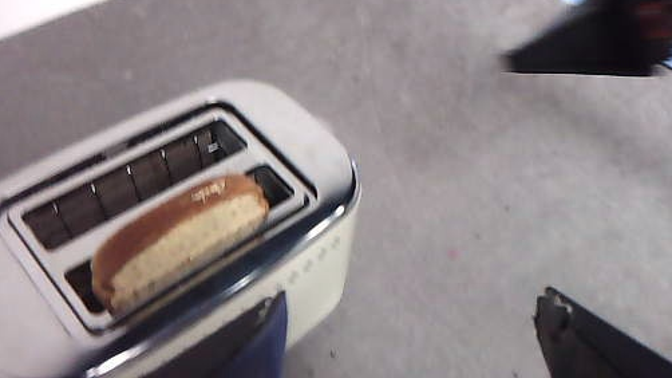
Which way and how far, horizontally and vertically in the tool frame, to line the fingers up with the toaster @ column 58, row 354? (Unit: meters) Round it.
In the tool frame, pointing the fingers straight at the toaster @ column 58, row 354 calls for a shift of 0.19 m to the left and 0.13 m down.
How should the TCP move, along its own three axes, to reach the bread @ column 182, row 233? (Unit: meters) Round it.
The TCP reaches the bread @ column 182, row 233 after a tool-frame translation of 0.13 m to the left, 0.07 m down and 0.19 m forward.
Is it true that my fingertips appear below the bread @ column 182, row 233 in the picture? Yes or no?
Yes.
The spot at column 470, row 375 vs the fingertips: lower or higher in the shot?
In the shot, the spot at column 470, row 375 appears lower than the fingertips.
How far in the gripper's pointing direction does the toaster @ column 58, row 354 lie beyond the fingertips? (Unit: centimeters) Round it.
16 cm in the pointing direction.
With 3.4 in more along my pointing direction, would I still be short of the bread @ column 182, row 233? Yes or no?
yes
